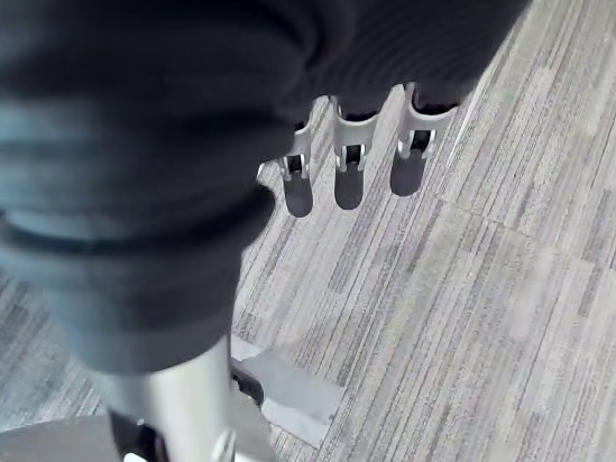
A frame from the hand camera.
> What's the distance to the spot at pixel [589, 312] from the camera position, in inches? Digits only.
25.2
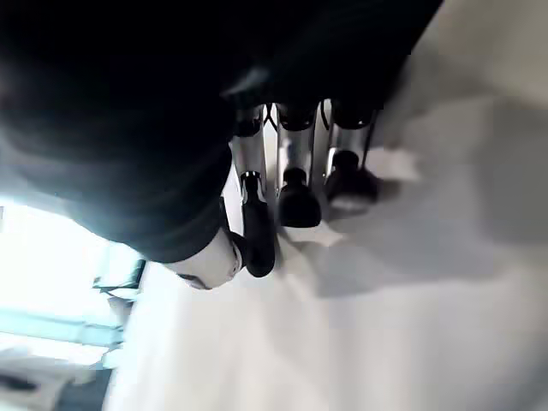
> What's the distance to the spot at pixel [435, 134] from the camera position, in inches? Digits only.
4.4
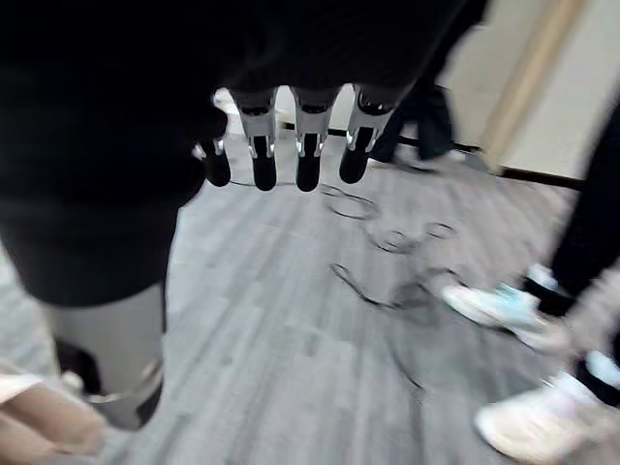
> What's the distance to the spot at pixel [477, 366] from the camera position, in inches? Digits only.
28.4
